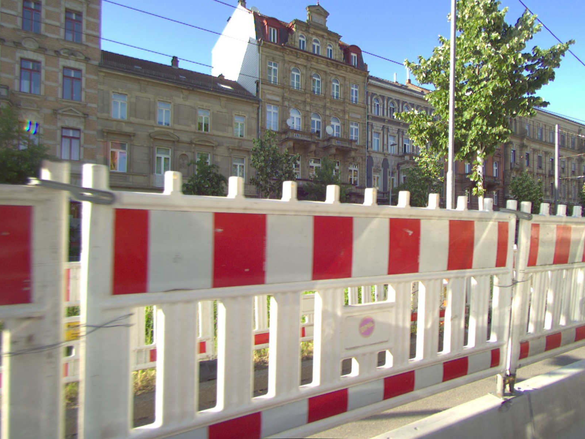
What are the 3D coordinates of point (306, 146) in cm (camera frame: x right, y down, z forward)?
(129, -641, 3292)

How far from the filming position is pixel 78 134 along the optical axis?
2502cm

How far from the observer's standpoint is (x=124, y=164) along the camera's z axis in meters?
26.4

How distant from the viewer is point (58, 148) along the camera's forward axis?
24441 millimetres

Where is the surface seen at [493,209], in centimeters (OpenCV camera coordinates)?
(2698, -122, 4737)

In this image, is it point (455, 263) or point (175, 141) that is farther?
point (175, 141)

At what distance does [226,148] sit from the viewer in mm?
29848

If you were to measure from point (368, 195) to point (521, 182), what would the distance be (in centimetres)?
1458

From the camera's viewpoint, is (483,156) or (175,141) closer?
(483,156)

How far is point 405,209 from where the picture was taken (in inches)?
1374

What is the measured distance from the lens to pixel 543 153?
53.7 m

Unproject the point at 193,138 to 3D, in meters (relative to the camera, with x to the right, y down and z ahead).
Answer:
(-7.68, -6.06, 28.26)

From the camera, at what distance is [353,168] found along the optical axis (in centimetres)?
3822

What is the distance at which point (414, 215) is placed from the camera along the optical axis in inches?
1588

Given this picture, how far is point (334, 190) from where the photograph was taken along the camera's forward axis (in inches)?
1109

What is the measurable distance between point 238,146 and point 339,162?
10.6 metres

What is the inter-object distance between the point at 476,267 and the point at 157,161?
2854cm

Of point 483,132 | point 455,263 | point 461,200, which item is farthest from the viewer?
point 461,200

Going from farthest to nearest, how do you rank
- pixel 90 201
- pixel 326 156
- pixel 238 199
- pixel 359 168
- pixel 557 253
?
1. pixel 359 168
2. pixel 326 156
3. pixel 238 199
4. pixel 557 253
5. pixel 90 201

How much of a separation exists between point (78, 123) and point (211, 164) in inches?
380

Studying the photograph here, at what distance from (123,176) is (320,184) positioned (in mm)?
14621

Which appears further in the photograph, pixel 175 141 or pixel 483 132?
pixel 175 141

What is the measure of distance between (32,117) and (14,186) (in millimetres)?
6784
